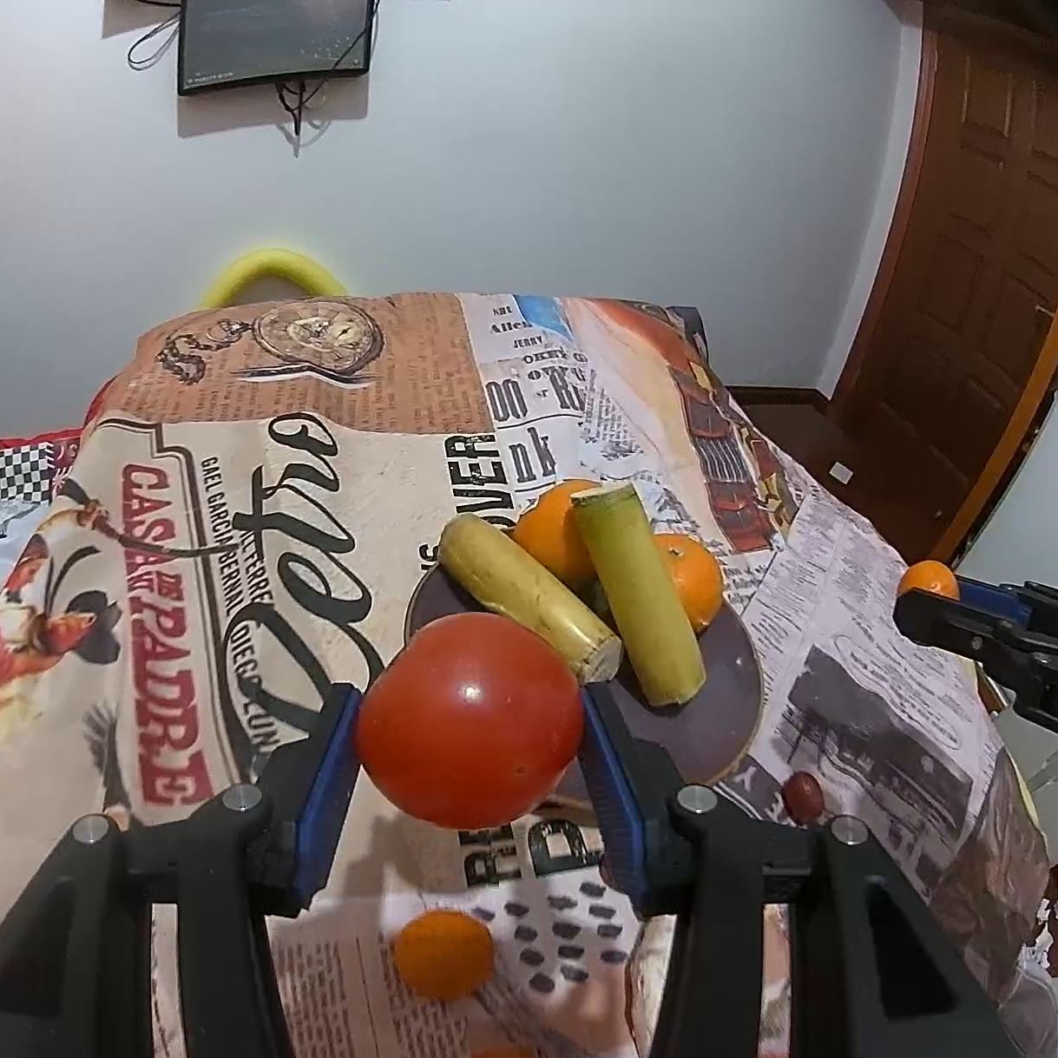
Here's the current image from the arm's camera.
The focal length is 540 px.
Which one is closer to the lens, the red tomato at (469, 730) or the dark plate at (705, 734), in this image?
red tomato
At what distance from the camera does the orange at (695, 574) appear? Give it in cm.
27.7
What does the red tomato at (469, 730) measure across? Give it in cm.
4.2
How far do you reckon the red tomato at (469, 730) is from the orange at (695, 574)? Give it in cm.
22.1
